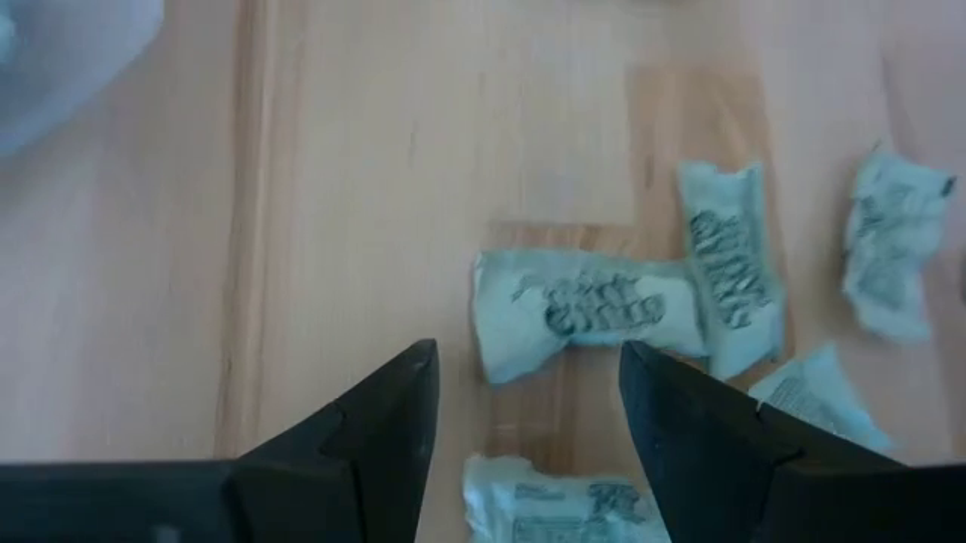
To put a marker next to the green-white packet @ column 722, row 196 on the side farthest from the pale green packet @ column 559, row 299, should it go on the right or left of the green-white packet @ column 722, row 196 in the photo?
Right.

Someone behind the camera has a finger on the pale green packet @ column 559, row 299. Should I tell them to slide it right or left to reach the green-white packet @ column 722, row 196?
Right.

